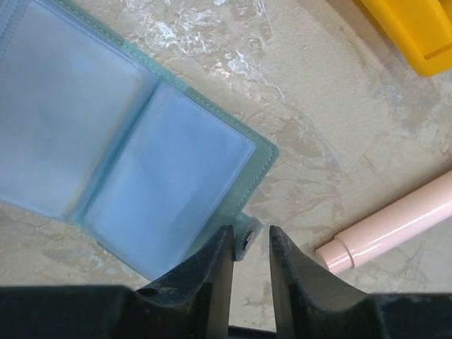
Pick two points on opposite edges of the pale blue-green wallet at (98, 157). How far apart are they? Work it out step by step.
Actual size ~ 9.7 cm
Opposite edges: (66, 220), (149, 58)
Size in the image = sqrt((149 - 66)**2 + (220 - 58)**2) = 182 px
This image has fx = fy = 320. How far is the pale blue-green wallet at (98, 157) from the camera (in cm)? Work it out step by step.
Depth = focal length * actual size / size in the image = 320 * 9.7 / 182 = 17.1 cm
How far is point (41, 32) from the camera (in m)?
0.137
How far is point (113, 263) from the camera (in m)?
0.209
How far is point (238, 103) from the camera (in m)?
0.197
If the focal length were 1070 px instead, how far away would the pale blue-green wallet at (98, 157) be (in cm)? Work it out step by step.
Depth = focal length * actual size / size in the image = 1070 * 9.7 / 182 = 57.0 cm
